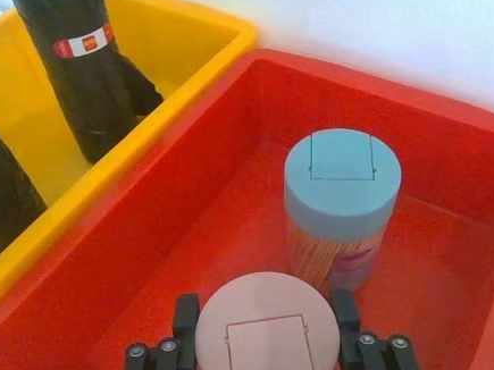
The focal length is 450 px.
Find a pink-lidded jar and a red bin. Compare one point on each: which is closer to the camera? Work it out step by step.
Pink-lidded jar: pixel (268, 351), depth ~ 14.7 cm
Red bin: pixel (427, 100), depth ~ 23.2 cm
Depths: 14.7 < 23.2
Answer: pink-lidded jar
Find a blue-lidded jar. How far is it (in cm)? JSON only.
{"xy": [343, 198], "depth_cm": 18.1}
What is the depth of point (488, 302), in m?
0.171
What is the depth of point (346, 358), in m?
0.144
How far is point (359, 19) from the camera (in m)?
0.248
